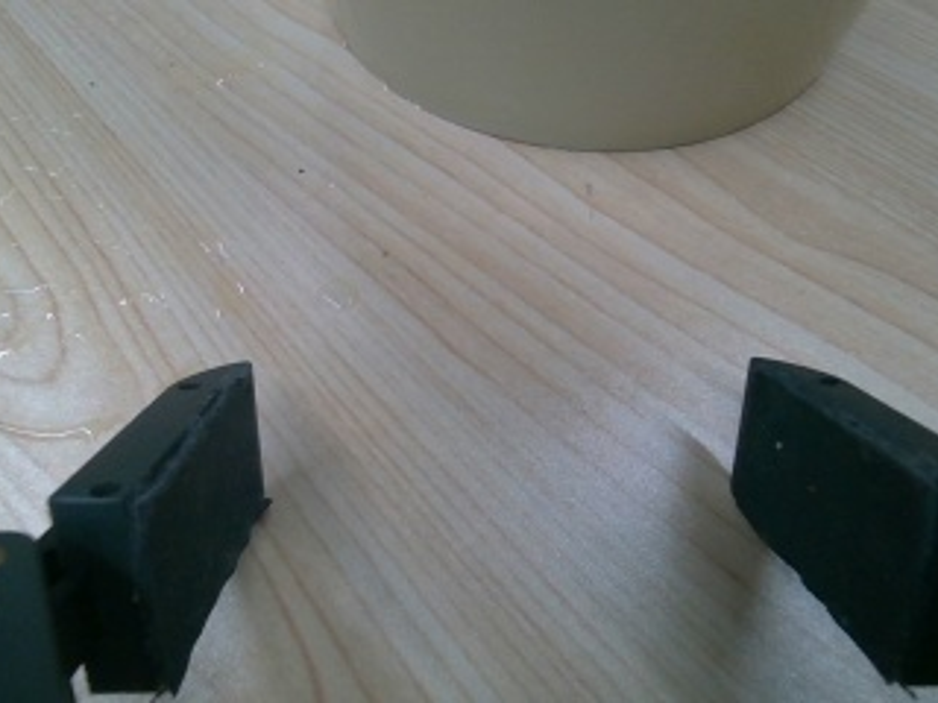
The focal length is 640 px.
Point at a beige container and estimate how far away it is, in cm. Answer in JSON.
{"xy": [573, 74], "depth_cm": 12.3}
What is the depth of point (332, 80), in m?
0.152
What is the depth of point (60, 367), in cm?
11.4
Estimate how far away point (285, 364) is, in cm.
11.4
